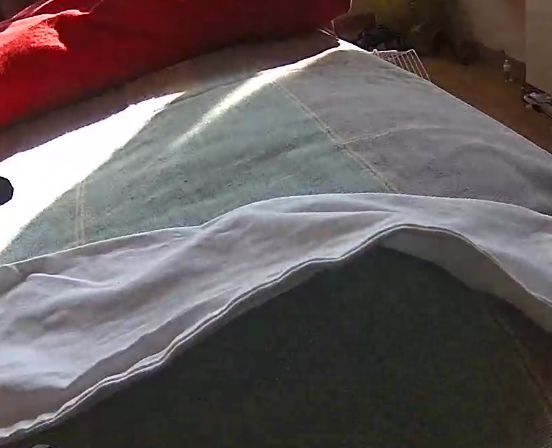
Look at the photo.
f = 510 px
If I'm looking through this camera, how far away is the surface at (309, 332)? Approximately 8.6 in
For this image, determine the depth of the white shirt near (121, 303). Approximately 10.2 in
Judging from the image, how far is the white shirt near (121, 303) from the surface at (269, 217)? Approximately 3.6 in
If you stretched a string from the surface at (227, 243) straight to the surface at (519, 59), how long would it be? Approximately 69.4 in
From where this photo was taken, how far away is the surface at (121, 52)? Approximately 22.9 in
Could you work out the distance between the surface at (237, 254) and the surface at (80, 86)? Approximately 16.8 in
How far does the camera sit from the surface at (269, 217)? Approximately 10.7 in
